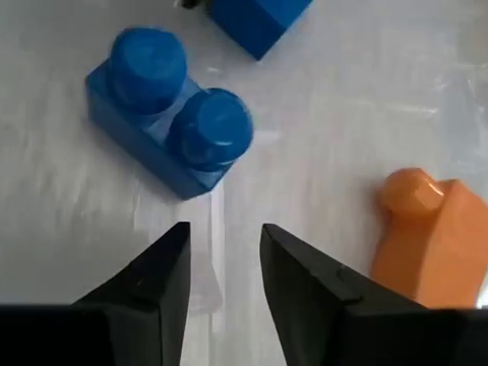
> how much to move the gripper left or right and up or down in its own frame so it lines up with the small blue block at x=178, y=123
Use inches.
0.7 in to the left, 1.3 in up.
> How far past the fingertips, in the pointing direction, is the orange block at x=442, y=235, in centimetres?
Around 5.0 cm.
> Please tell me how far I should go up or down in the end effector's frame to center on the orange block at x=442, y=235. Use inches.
1.1 in down.
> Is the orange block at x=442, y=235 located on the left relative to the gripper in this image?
No.
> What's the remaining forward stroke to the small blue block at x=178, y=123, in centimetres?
Around 2.4 cm.
